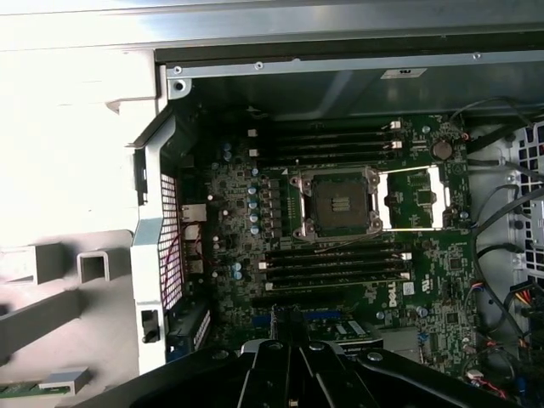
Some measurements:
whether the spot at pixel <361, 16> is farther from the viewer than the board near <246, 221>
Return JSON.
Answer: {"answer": false}
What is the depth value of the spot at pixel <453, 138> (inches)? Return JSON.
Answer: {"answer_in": 14.3}
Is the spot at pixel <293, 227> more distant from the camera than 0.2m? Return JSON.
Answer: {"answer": true}
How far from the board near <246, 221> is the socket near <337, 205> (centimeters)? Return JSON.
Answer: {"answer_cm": 9.8}
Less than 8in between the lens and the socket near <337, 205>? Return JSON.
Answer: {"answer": false}
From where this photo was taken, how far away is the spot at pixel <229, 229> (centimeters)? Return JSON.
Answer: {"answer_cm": 35.4}
